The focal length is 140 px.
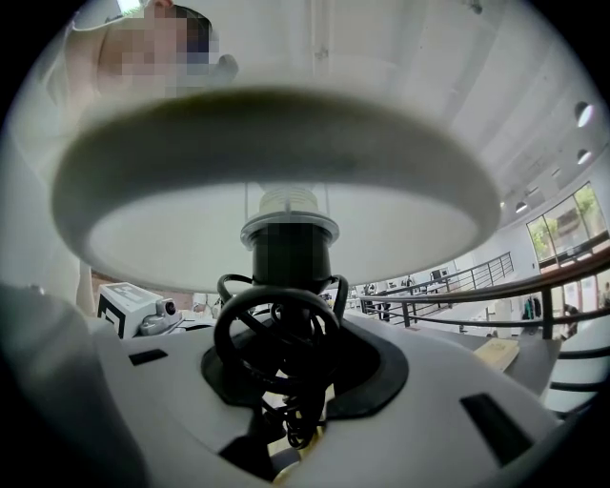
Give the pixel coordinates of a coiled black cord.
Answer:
(277, 335)

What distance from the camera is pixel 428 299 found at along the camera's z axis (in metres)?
1.05

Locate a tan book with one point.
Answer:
(498, 354)
